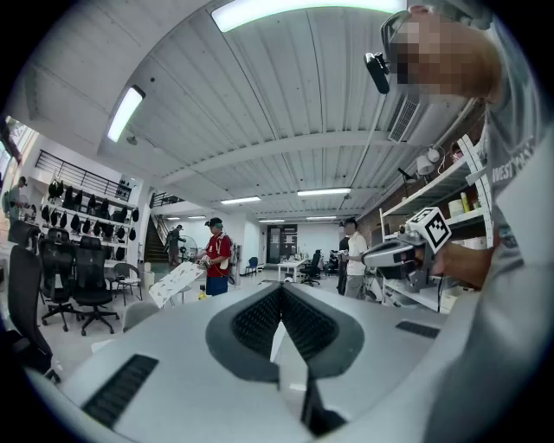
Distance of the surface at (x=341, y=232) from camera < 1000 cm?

Yes

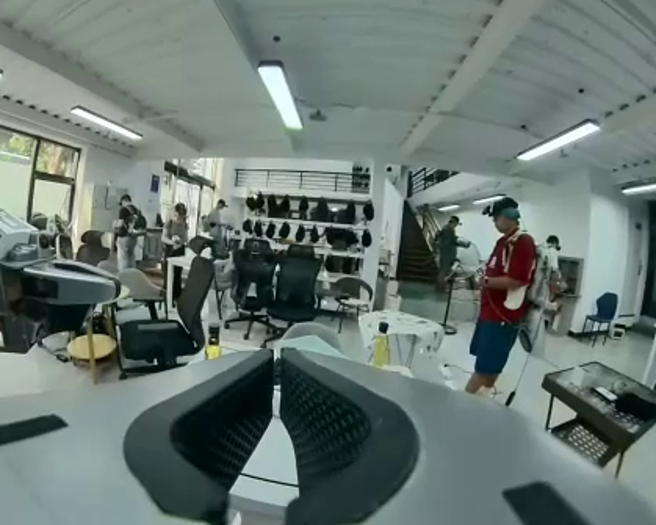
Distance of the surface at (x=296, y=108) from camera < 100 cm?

No

